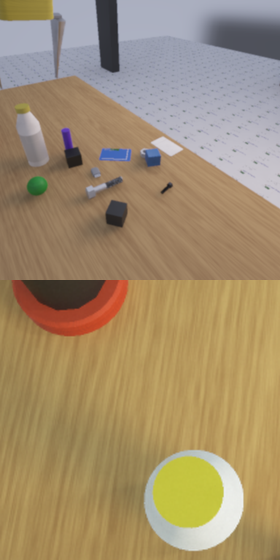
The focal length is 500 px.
**What's the range from the camera to the point at (26, 340), in cm?**
Measured from the camera, the point at (26, 340) is 41.8 cm away.

**Need to know if the bottle at (194, 500) is further from the camera than the point at (236, 428).**
No

**How far is the point at (147, 548) from me, looking through this camera, in cm?**
The point at (147, 548) has a depth from the camera of 36.7 cm.

**Estimate the camera's range to the point at (24, 338). In cm, please.**
The picture puts the point at (24, 338) at a depth of 41.9 cm.

